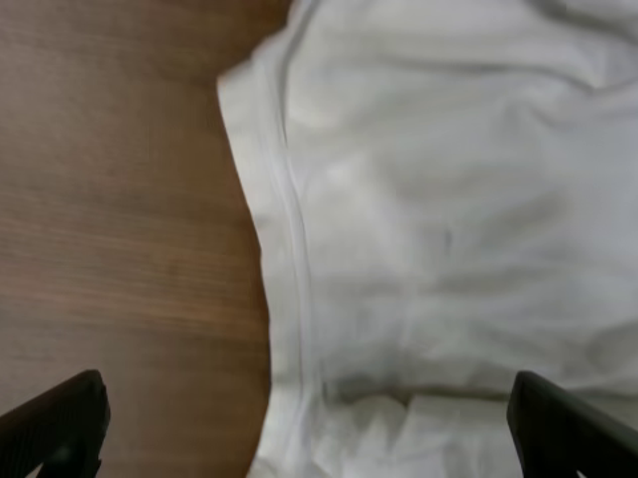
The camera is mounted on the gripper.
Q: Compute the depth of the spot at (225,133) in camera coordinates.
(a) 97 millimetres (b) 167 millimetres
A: b
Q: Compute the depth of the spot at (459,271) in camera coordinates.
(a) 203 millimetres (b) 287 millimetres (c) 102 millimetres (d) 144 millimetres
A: a
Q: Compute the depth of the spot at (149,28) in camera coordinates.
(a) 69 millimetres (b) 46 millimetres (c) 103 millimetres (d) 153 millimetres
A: d
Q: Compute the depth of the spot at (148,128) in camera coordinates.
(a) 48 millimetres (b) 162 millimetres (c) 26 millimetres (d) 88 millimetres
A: b
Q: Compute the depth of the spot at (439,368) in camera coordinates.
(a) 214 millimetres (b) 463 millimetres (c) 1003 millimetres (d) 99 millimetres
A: a
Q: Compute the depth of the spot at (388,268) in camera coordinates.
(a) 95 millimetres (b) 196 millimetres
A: b
